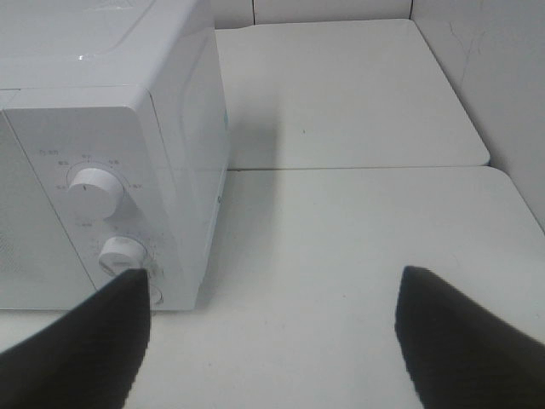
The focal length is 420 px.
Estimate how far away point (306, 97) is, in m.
0.771
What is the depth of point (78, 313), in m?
0.091
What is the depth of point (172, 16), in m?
0.404
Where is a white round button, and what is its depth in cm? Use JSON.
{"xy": [95, 191], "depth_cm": 30.8}
